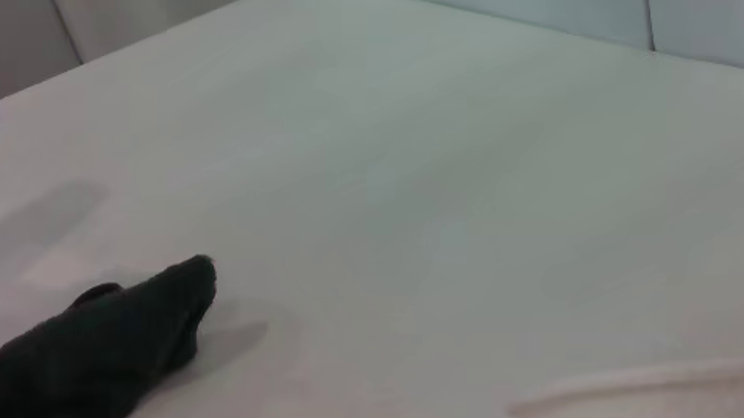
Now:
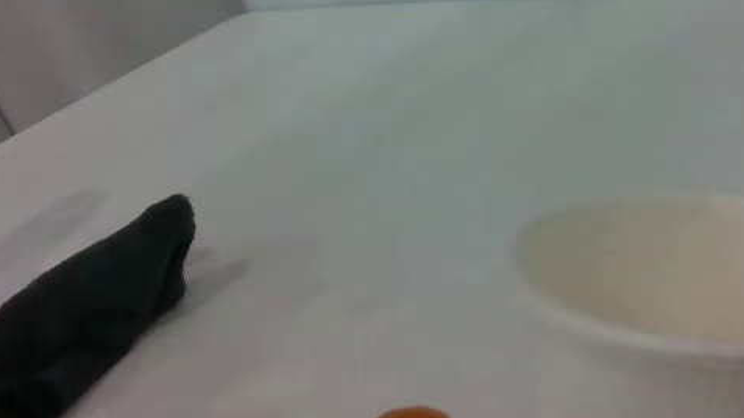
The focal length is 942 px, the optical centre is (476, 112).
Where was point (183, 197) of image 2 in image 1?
[206, 258]
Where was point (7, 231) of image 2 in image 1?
[27, 206]
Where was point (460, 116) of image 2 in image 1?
[512, 188]
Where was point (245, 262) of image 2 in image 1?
[262, 327]
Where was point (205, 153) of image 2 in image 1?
[239, 159]
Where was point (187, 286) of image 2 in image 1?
[199, 346]
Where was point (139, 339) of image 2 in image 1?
[141, 401]
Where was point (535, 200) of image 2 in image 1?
[580, 336]
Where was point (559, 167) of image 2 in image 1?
[611, 295]
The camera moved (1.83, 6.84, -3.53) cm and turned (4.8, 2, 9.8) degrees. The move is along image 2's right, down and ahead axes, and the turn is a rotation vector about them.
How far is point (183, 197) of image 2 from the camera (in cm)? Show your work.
Same point in image 1: (206, 258)
Lens distortion: small
Corrected for the turn = (206, 258) rotated by (-4.8, -2, -9.8) degrees = (201, 390)
Disparity in y = 390 - 197 = 193 px
Pixels from centre = 390 - 112 = 278 px
Depth = (focal length * move down - pixels from centre * move ahead) / disparity = (942 * 6.84 - 278 * (-3.53)) / 193 = (6443.28 - (-981.34)) / 193 = 7424.62 / 193 = 38.5 cm
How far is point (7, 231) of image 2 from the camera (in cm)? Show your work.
Same point in image 1: (27, 206)
Lens distortion: small
Corrected for the turn = (27, 206) rotated by (-4.8, -2, -9.8) degrees = (9, 369)
Disparity in y = 369 - 231 = 138 px
Pixels from centre = 369 - 112 = 257 px
Depth = (focal length * move down - pixels from centre * move ahead) / disparity = (942 * 6.84 - 257 * (-3.53)) / 138 = (6443.28 - (-907.21)) / 138 = 7350.49 / 138 = 53.3 cm
